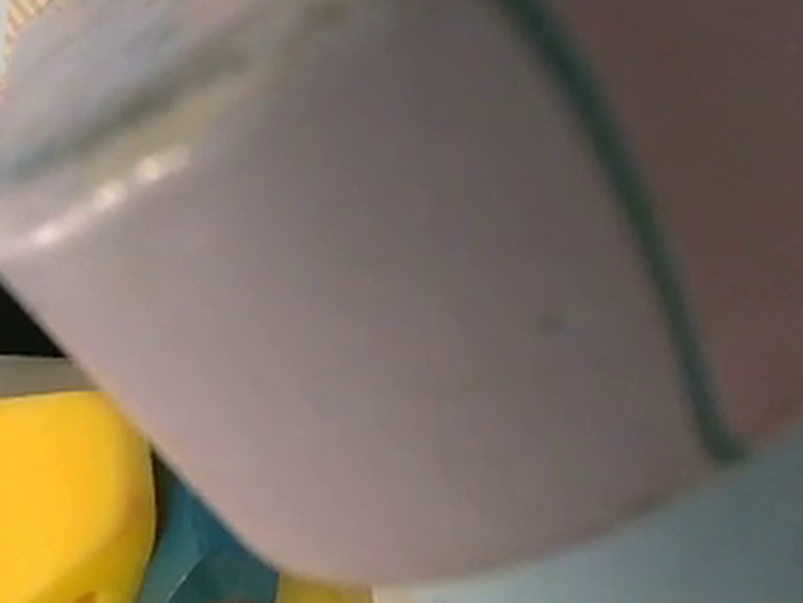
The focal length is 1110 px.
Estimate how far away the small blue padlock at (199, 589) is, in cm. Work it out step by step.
Real size ≈ 1.2 cm
Endpoints: (145, 581), (273, 600)
Size in the image = √((273 − 145)² + (600 − 581)²) = 129 px
Distance = focal length × real size / size in the image = 1110 × 1.2 / 129 = 10.3 cm
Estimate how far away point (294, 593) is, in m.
0.105
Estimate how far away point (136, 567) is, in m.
0.100
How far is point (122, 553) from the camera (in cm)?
9.9
